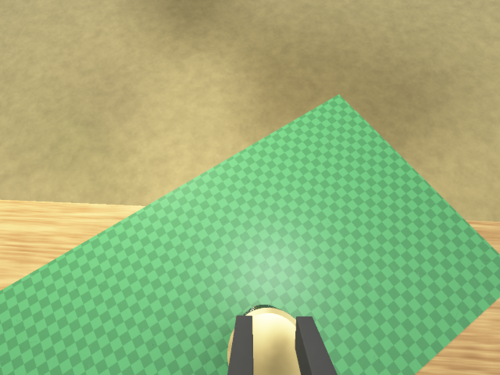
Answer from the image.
the spot at column 130, row 284 offset from gripper (L/R) - left 6.5 inches
the can at column 272, row 341 up/down offset (gripper frame) - down 2.2 inches
fingers to the can at column 272, row 341 forward along the gripper's pointing direction - 2.5 inches
